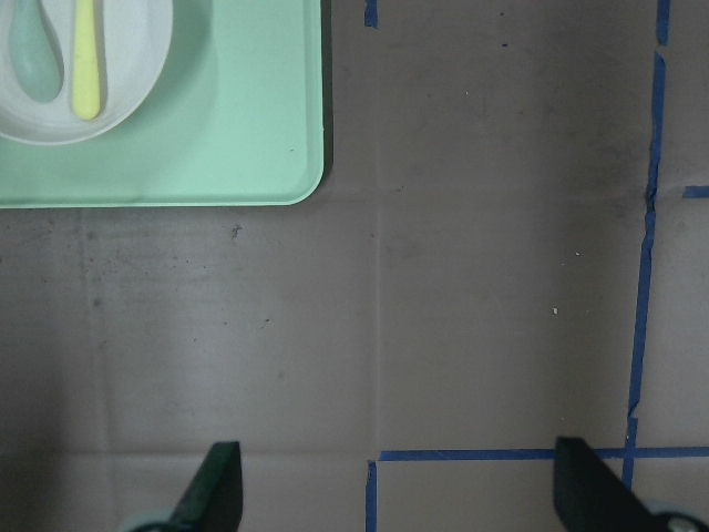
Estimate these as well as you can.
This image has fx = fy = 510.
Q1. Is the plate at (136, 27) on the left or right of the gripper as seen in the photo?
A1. left

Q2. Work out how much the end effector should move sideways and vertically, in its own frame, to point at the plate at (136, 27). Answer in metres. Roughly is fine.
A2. left 0.19 metres, up 0.22 metres

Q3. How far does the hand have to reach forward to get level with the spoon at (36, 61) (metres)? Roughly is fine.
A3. about 0.27 metres

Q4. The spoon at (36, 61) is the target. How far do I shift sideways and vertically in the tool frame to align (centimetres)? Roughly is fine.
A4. left 27 centimetres, up 20 centimetres

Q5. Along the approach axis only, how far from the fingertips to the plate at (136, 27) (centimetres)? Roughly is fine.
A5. about 27 centimetres

